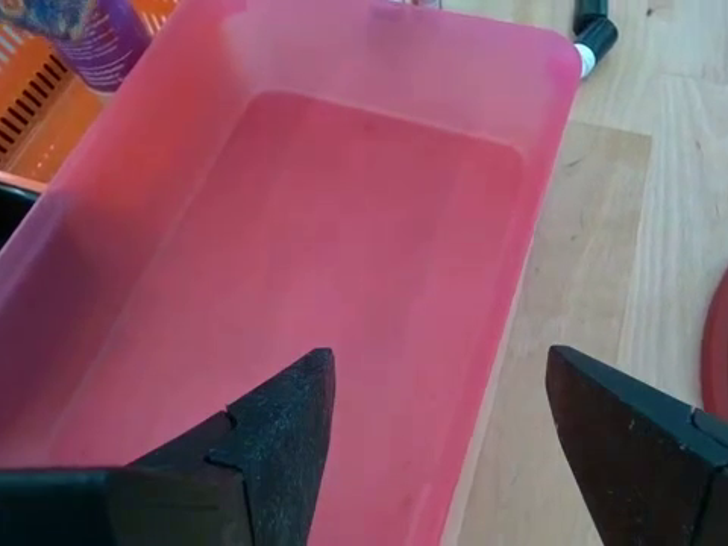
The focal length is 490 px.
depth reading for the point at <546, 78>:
21.6 centimeters
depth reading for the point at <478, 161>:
25.7 centimeters
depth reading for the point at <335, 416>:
21.6 centimeters
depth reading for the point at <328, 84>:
28.0 centimeters
